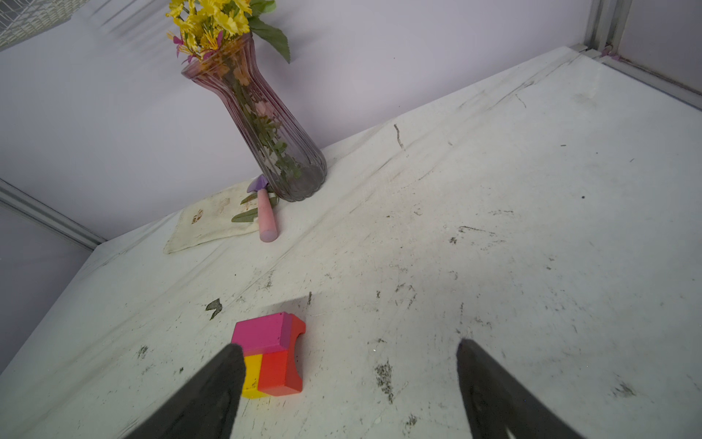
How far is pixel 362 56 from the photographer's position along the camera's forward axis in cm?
40.6

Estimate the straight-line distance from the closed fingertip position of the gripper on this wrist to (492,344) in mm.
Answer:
163

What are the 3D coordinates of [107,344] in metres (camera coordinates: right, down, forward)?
(-0.382, 0.198, 0.393)

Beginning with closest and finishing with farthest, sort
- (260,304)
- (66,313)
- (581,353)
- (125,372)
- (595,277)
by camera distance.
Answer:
(581,353), (595,277), (260,304), (125,372), (66,313)

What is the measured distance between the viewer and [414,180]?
1.108 ft

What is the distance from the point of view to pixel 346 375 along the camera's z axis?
0.738 feet

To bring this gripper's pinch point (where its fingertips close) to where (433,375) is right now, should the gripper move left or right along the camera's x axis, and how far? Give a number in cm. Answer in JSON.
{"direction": "right", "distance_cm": 7.1}

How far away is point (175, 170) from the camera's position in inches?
21.20

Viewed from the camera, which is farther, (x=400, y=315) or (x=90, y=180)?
(x=90, y=180)

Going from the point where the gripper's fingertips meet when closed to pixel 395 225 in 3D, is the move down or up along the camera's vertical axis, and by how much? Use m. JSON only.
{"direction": "up", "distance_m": 0.035}

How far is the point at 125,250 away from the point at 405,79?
2.319 ft

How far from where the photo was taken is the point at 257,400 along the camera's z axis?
243mm

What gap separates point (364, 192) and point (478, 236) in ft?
0.538

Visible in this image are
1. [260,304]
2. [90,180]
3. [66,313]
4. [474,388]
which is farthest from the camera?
[90,180]

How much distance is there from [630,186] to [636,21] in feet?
0.977

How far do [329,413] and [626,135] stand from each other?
389 millimetres

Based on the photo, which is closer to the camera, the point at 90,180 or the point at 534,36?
the point at 534,36

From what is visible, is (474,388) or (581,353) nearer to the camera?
(474,388)

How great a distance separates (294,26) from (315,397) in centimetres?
45.6

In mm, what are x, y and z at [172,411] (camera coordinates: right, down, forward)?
(-44, 48, 63)

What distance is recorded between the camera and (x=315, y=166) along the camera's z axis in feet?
1.303

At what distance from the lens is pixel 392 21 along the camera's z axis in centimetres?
37.8

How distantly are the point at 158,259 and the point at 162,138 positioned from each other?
8.83 inches

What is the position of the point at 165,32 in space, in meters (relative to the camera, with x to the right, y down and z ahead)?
(-0.281, -0.260, 0.381)

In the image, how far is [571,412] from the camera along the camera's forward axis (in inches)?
6.25

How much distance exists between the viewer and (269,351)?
0.231m

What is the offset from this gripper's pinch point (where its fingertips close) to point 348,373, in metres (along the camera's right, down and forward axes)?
(0.002, 0.087, 0.131)
